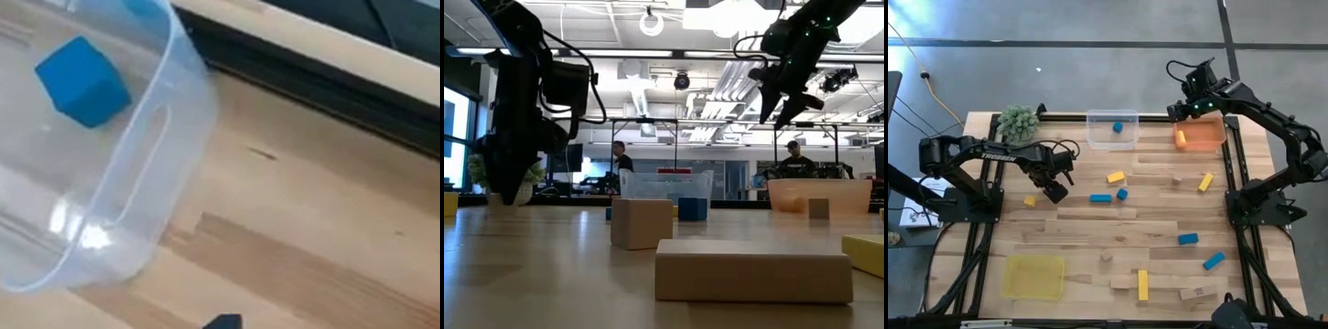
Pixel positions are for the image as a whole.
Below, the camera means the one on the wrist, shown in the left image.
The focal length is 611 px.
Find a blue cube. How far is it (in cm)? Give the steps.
Pixel: (83, 79)
Edge pixels: (58, 48), (108, 120)
Size in pixels = sqrt((108 - 58)**2 + (120 - 48)**2) = 88 px
Real size ~ 4.4 cm
Depth = focal length * real size / size in pixels = 611 * 4.4 / 88 = 30.6 cm
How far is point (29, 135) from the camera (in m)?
0.348
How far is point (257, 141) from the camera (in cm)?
32.1
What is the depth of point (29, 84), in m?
0.353
